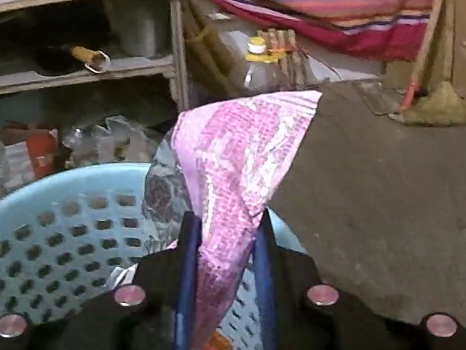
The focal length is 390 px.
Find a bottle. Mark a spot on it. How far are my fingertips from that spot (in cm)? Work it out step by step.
Where the fingertips would meet: at (227, 227), depth ≈ 12.9 cm
Bottle: at (255, 76), depth ≈ 106.8 cm
Ahead = object depth - fingertip depth = 106.8 - 12.9 = 93.9 cm
Right of the fingertips ≈ 8.5 cm
Down from the fingertips ≈ -15.4 cm
Straight-line distance = sqrt(ahead^2 + right^2 + down^2) = sqrt(93.9^2 + 8.5^2 + (-15.4)^2) = 95.5 cm
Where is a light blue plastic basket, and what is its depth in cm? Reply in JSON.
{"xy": [43, 251], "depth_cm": 29.3}
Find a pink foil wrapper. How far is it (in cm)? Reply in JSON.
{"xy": [238, 147], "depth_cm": 12.1}
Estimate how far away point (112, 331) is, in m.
0.065
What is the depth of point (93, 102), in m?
1.030
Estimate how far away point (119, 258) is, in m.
0.342
